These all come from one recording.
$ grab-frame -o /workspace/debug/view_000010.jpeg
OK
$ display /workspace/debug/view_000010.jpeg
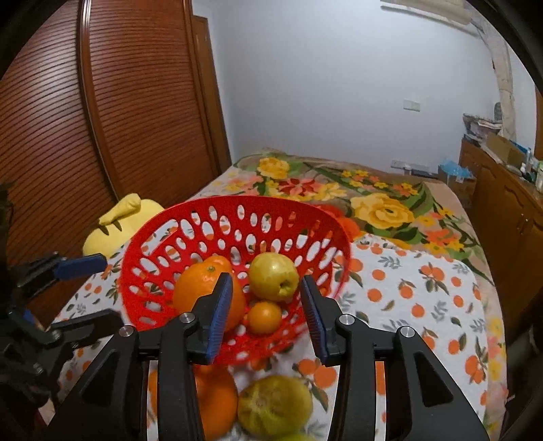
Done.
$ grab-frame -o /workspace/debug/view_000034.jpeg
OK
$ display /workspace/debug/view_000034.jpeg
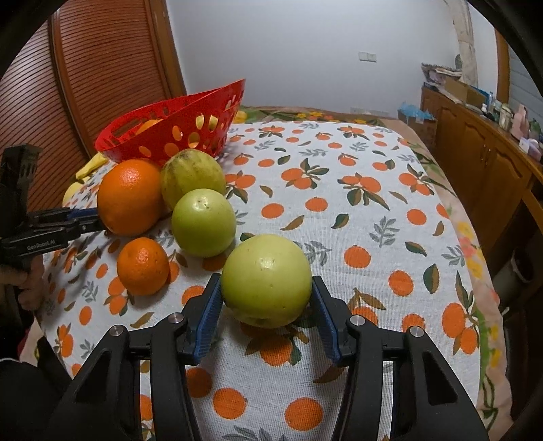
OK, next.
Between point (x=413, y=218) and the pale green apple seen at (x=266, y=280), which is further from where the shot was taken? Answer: Point (x=413, y=218).
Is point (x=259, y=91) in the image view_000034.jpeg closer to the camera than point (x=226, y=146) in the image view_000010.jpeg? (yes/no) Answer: Yes.
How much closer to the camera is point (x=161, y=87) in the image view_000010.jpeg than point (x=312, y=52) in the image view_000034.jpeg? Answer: 0.627 metres.
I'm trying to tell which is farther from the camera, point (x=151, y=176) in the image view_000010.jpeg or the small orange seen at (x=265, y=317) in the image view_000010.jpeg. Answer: Point (x=151, y=176) in the image view_000010.jpeg.
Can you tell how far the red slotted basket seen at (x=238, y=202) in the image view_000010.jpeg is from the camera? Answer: 0.303 metres.
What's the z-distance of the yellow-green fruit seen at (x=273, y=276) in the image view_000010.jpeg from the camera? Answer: 0.218 metres.
